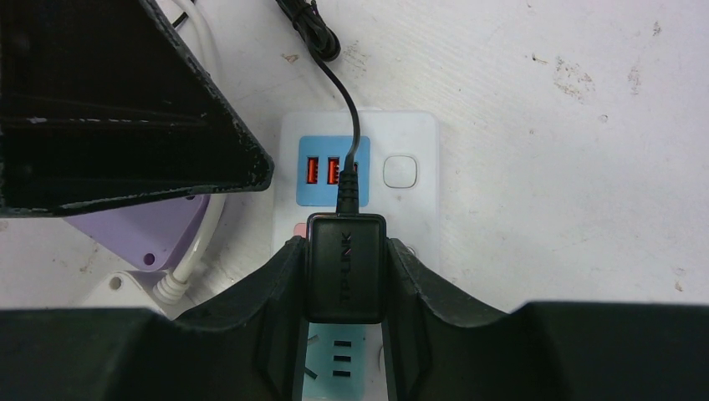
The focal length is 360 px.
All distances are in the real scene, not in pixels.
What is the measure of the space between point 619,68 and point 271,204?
206mm

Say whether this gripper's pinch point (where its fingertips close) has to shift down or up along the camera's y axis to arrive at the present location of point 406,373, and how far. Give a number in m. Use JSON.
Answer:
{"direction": "down", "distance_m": 0.026}

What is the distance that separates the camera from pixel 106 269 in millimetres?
204

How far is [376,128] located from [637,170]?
0.460 feet

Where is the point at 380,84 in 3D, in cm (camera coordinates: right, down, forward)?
(1.6, -6.6, 20.8)

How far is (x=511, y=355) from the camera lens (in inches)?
1.59

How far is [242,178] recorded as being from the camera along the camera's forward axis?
5.23 inches

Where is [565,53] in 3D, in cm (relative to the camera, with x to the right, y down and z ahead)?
(12.0, -8.2, 20.1)

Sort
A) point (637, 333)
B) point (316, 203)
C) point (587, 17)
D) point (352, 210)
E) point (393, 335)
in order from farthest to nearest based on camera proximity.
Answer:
point (587, 17) → point (316, 203) → point (352, 210) → point (393, 335) → point (637, 333)

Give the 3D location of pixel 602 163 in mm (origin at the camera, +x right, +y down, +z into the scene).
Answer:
(133, -19, 190)

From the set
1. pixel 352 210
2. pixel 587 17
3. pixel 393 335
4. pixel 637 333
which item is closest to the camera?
pixel 637 333

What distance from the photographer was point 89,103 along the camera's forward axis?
3.59 inches

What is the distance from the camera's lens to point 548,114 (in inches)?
7.75

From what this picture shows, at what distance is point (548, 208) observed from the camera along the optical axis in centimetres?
18.9

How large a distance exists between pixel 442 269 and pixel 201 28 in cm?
20.3

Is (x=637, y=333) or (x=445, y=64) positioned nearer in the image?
(x=637, y=333)

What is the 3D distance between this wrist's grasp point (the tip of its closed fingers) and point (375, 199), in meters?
0.029

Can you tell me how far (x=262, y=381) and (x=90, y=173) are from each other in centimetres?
7.2

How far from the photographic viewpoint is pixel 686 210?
0.183 meters

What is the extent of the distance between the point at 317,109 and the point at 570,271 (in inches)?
6.32

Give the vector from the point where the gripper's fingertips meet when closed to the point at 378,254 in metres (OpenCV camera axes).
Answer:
(0.012, 0.000, -0.027)

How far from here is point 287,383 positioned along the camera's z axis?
10.0 cm

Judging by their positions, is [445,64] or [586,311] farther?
[445,64]

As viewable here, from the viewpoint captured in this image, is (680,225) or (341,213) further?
(680,225)

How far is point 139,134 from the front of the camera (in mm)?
102

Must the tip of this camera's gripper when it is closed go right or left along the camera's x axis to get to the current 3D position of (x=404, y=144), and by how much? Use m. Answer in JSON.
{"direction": "right", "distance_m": 0.028}
